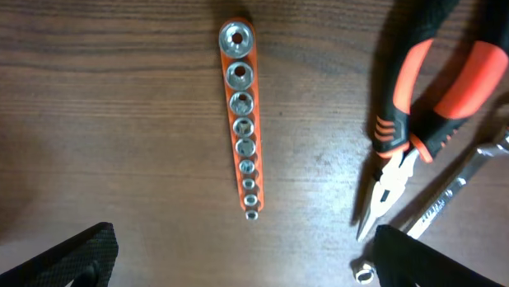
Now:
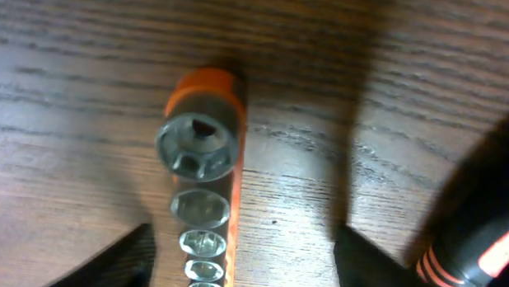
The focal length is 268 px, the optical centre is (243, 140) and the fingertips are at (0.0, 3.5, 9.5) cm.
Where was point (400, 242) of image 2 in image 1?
[361, 119]
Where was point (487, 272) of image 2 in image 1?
[401, 110]
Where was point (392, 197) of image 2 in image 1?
[345, 84]
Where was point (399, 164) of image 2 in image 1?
[341, 60]
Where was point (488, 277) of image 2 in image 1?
[404, 114]
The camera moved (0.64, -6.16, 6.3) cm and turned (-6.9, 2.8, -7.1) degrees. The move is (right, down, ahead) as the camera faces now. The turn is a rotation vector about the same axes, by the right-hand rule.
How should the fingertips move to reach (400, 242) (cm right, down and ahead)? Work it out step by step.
Match in image 1: (361, 119)
Lens distortion: small
Corrected for the turn = (361, 119) rotated by (6.9, -2.8, 7.1) degrees = (351, 101)
Shift in y = 101 - 242 = -141 px
Pixels from centre = 101 - 140 = -39 px
Depth = (focal length × move down - pixels from centre × move ahead) / shift = (268 × (-6.16) - (-39) × 6.3) / (-141) = (-1650.88 - (-245.7)) / (-141) = -1405.18 / (-141) = 10.0 cm
Right of the camera = (x - centre x) × depth / focal length = (400 - 243) × 10.0 / 268 = 5.9 cm
Down from the camera = (y - centre y) × depth / focal length = (242 - 140) × 10.0 / 268 = 3.8 cm
Offset = (right, down, depth) - fingertips = (5.9, 3.8, 10.0) - (0.0, 3.5, 9.5) = (5.9, 0.3, 0.5) cm
Would closing now pinch that exact spot? no
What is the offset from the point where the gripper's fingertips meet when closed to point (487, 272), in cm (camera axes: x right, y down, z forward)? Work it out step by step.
Match in image 1: (401, 110)
Lens distortion: small
Corrected for the turn = (401, 110) rotated by (6.9, -2.8, 7.1) degrees = (391, 97)
Shift in y = 97 - 272 = -175 px
Pixels from centre = 97 - 140 = -43 px
Depth = (focal length × move down - pixels from centre × move ahead) / shift = (268 × (-6.16) - (-43) × 6.3) / (-175) = (-1650.88 - (-270.9)) / (-175) = -1379.98 / (-175) = 7.9 cm
Right of the camera = (x - centre x) × depth / focal length = (487 - 243) × 7.9 / 268 = 7.2 cm
Down from the camera = (y - centre y) × depth / focal length = (272 - 140) × 7.9 / 268 = 3.9 cm
Offset = (right, down, depth) - fingertips = (7.2, 3.9, 7.9) - (0.0, 3.5, 9.5) = (7.2, 0.4, -1.6) cm
Would closing now pinch that exact spot? no
